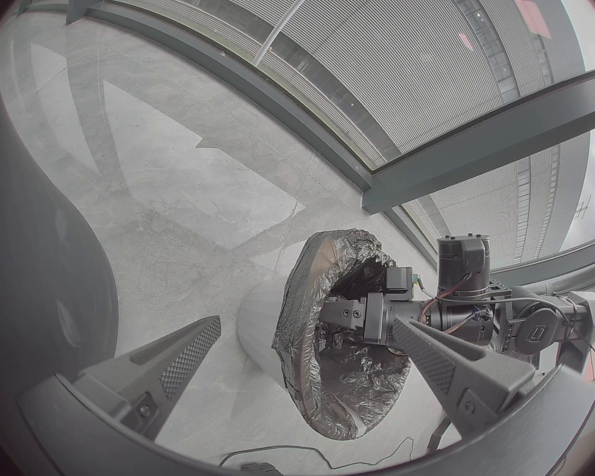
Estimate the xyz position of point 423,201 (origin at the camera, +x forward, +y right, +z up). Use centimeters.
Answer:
(75.8, 60.8, 17.2)

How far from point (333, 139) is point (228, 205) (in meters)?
0.416

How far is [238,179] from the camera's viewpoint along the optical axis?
37.0 cm

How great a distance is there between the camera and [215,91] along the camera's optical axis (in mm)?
361

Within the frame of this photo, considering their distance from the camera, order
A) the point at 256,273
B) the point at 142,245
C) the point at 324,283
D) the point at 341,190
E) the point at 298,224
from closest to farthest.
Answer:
the point at 324,283
the point at 142,245
the point at 256,273
the point at 298,224
the point at 341,190

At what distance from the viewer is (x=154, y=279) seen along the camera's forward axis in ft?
0.809

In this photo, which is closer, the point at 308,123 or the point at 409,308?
the point at 409,308

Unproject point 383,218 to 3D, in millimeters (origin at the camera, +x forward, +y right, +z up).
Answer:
(713, 359, 80)

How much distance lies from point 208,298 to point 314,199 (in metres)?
0.353

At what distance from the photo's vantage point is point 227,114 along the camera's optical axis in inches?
14.74

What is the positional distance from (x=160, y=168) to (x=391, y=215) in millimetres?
803

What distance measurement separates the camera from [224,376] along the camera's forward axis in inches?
10.66

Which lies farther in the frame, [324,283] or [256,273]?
[256,273]

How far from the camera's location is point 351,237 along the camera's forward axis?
0.606 ft

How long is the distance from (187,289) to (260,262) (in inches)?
5.85

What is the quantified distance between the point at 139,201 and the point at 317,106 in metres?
0.562

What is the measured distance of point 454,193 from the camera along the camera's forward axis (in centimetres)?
63.4

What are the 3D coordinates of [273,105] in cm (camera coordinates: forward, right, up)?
(43.7, -7.2, 37.1)

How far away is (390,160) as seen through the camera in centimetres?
60.5

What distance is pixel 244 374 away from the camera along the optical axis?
0.961 ft

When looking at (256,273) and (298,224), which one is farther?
(298,224)

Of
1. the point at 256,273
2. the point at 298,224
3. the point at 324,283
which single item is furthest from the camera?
the point at 298,224

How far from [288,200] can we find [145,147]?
32.9 cm
